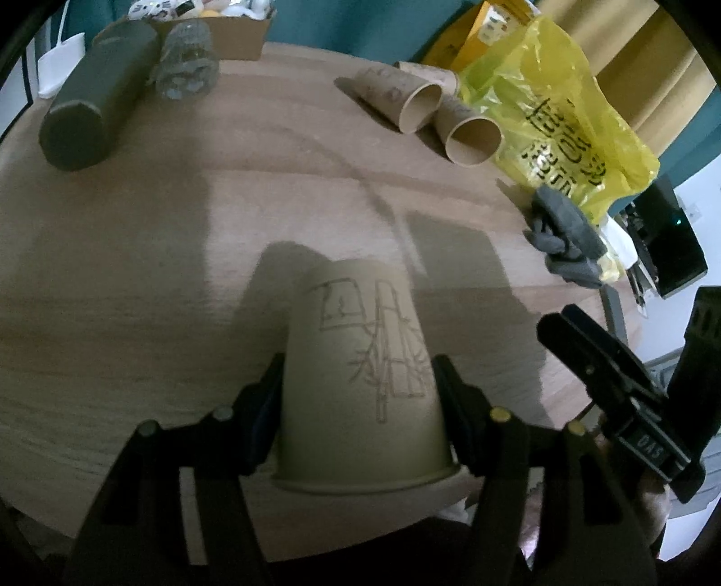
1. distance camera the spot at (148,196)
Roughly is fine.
136 millimetres.
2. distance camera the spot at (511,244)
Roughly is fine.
257 millimetres.
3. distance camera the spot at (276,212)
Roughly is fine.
168 millimetres.
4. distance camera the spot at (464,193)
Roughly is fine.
260 millimetres.
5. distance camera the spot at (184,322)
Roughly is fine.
122 millimetres.
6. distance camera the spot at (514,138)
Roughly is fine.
298 millimetres.
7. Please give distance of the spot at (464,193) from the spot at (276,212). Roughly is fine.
194 millimetres.
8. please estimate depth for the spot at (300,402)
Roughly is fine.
75 millimetres.
